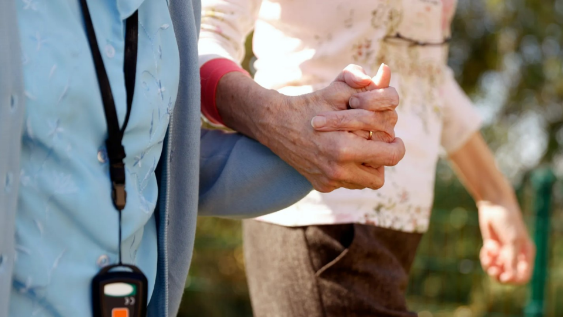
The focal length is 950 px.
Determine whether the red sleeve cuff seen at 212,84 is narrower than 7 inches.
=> Yes.
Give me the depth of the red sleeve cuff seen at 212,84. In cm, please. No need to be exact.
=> 120 centimetres.
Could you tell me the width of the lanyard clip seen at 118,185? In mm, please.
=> 13 millimetres.
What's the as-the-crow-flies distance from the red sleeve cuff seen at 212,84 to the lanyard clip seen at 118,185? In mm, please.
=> 278 millimetres.
